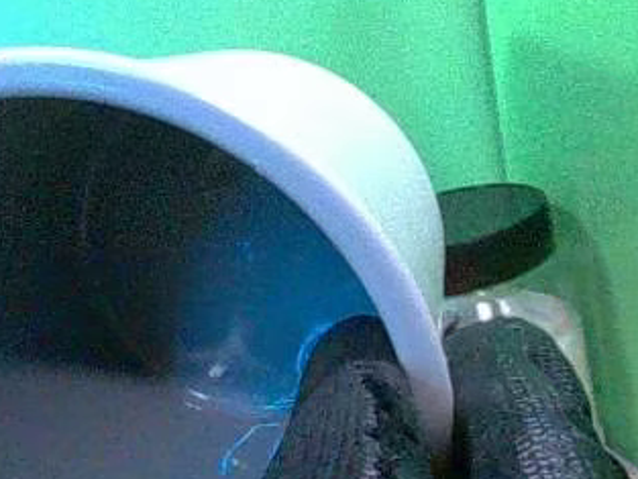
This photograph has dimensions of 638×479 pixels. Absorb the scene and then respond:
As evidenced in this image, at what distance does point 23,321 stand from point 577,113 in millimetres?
294

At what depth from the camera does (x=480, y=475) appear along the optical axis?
2.67 inches

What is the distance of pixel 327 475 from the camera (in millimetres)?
64

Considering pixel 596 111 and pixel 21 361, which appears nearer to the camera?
pixel 21 361

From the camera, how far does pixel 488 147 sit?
47.0 cm

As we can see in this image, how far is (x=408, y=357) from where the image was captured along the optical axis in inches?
3.08

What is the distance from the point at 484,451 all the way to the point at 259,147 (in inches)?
1.29

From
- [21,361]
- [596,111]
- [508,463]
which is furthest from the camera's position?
[596,111]

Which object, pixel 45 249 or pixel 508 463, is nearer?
pixel 508 463

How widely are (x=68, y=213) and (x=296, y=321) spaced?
0.045 m

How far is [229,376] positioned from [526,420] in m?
0.097

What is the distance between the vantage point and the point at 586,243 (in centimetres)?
38.9

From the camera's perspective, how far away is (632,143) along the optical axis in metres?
0.337

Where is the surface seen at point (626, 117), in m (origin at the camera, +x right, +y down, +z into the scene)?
(0.126, -0.050, 0.336)

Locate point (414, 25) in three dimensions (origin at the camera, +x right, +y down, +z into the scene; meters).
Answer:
(0.054, -0.119, 0.466)

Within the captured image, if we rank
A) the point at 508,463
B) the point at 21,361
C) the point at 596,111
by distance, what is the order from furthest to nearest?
the point at 596,111 → the point at 21,361 → the point at 508,463

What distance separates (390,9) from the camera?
465 millimetres

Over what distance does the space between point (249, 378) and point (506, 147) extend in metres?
0.320

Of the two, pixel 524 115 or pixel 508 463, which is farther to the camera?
pixel 524 115

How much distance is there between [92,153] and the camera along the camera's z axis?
5.77 inches

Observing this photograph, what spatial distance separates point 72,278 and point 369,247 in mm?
92

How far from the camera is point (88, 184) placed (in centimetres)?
15.0

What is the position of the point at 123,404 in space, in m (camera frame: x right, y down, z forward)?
(-0.035, 0.030, 0.150)
